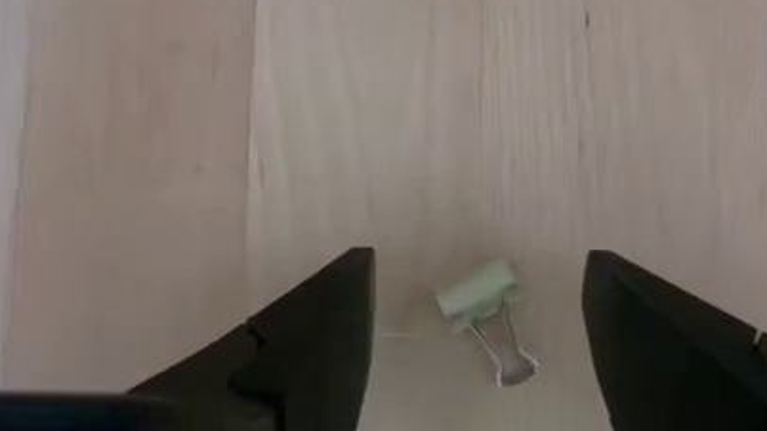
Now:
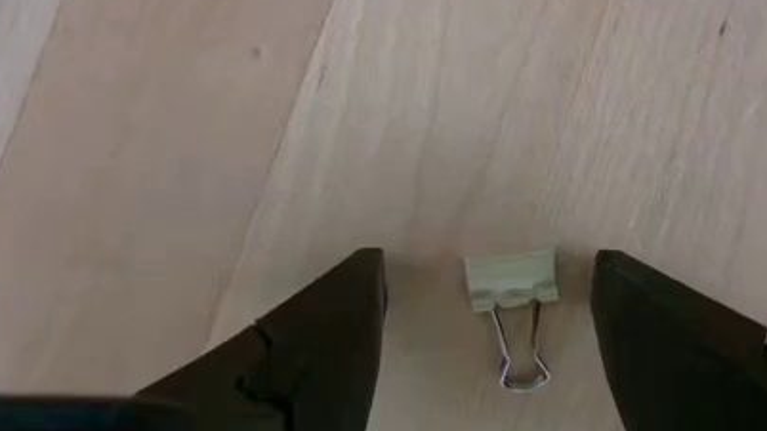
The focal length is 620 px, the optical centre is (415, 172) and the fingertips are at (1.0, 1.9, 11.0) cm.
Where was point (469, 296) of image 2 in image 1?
[447, 318]
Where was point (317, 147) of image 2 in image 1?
[277, 234]
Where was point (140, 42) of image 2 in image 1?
[95, 185]
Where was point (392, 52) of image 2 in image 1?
[314, 132]
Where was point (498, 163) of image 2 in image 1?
[435, 194]
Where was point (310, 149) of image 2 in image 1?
[271, 238]
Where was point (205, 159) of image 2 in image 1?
[186, 273]
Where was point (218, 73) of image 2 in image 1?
[172, 192]
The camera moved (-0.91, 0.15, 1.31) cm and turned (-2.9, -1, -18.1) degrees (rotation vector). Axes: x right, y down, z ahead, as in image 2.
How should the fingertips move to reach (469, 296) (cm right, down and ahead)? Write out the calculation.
In image 1: (447, 318)
Lens distortion: small
Corrected for the turn = (447, 318) rotated by (2.9, 1, 18.1) degrees = (416, 290)
Parallax in x = 416 − 469 = -53 px
Pixels from centre = 416 − 415 = 1 px
Depth = (focal length × move right − pixels from centre × move ahead) ÷ parallax = (620 × (-0.91) − 1 × 1.31) ÷ (-53) = (-564.2 − 1.31) ÷ (-53) = -565.51 ÷ (-53) = 10.7 cm
Right of the camera = (x − centre x) × depth ÷ focal length = (469 − 415) × 10.7 ÷ 620 = 0.9 cm
Down from the camera = (y − centre y) × depth ÷ focal length = (296 − 172) × 10.7 ÷ 620 = 2.1 cm
From the fingertips = (right, down, depth) − fingertips = (0.9, 2.1, 10.7) − (1.0, 1.9, 11.0) = (-0.1, 0.2, -0.3) cm
Between the fingers? yes
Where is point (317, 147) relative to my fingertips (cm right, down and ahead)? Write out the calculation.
In image 1: (277, 234)
Lens distortion: small
Corrected for the turn = (277, 234) rotated by (2.9, 1, 18.1) degrees = (281, 159)
Parallax in x = 281 − 317 = -36 px
Pixels from centre = 281 − 415 = -134 px
Depth = (focal length × move right − pixels from centre × move ahead) ÷ parallax = (620 × (-0.91) − (-134) × 1.31) ÷ (-36) = (-564.2 − (-175.54)) ÷ (-36) = -388.66 ÷ (-36) = 10.8 cm
Right of the camera = (x − centre x) × depth ÷ focal length = (317 − 415) × 10.8 ÷ 620 = -1.7 cm
Down from the camera = (y − centre y) × depth ÷ focal length = (147 − 172) × 10.8 ÷ 620 = -0.4 cm
From the fingertips = (right, down, depth) − fingertips = (-1.7, -0.4, 10.8) − (1.0, 1.9, 11.0) = (-2.7, -2.3, -0.2) cm
Between the fingers? no
